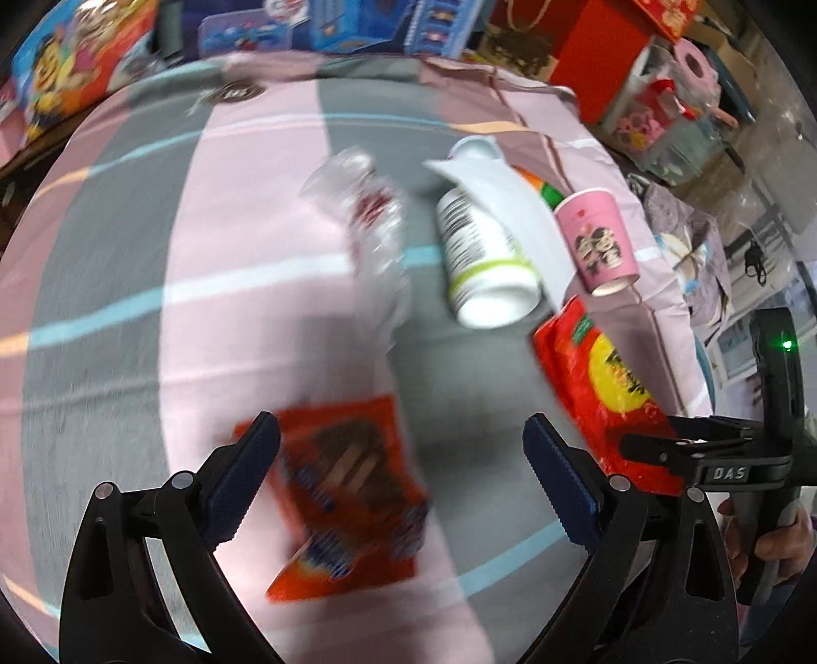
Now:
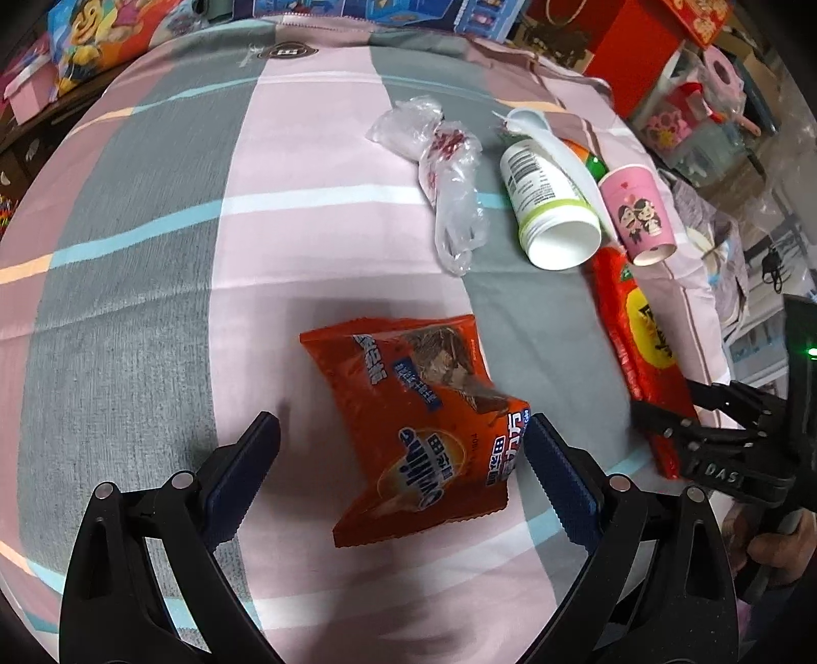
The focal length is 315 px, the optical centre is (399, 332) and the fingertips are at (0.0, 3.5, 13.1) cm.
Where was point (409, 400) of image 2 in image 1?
[310, 502]
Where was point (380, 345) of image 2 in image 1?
[292, 445]
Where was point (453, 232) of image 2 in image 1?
[373, 310]
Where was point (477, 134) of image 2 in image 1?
[407, 187]
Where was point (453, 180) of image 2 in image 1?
[375, 250]
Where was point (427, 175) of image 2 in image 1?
[352, 244]
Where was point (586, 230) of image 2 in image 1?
[519, 291]
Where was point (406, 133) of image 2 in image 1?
[334, 193]
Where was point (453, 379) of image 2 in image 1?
[355, 478]
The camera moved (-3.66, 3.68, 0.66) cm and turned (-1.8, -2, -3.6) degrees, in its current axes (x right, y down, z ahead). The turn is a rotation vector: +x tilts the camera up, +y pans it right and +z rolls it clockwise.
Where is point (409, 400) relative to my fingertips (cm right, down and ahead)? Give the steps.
Same point in image 1: (310, 502)
Lens distortion: too large to triangulate
Depth by eye ≈ 9.9 cm
Right of the camera = (x − centre x) × depth / focal length = (409 − 399) × 9.9 / 315 = 0.3 cm
Down from the camera = (y − centre y) × depth / focal length = (400 − 332) × 9.9 / 315 = 2.1 cm
From the fingertips = (right, down, depth) − fingertips = (0.3, 2.1, 9.9) − (0.0, 3.5, 13.1) = (0.3, -1.4, -3.2) cm
Between the fingers? no
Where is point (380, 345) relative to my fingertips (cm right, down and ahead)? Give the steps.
Same point in image 1: (292, 445)
Lens distortion: too large to triangulate
Depth by eye ≈ 11.3 cm
Right of the camera = (x − centre x) × depth / focal length = (380 − 399) × 11.3 / 315 = -0.7 cm
Down from the camera = (y − centre y) × depth / focal length = (345 − 332) × 11.3 / 315 = 0.5 cm
From the fingertips = (right, down, depth) − fingertips = (-0.7, 0.5, 11.3) − (0.0, 3.5, 13.1) = (-0.7, -3.0, -1.8) cm
Between the fingers? no
